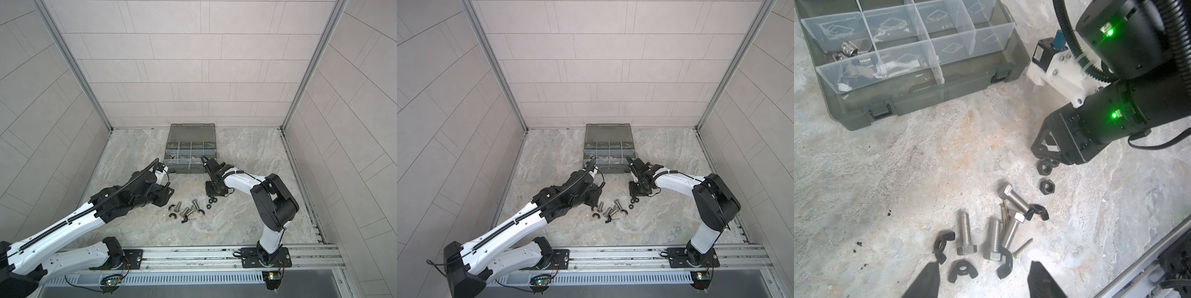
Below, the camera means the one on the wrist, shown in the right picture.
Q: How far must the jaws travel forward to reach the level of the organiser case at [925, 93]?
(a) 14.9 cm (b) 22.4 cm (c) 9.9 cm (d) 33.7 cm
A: b
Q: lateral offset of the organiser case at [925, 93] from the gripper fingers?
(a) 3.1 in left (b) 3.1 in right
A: a
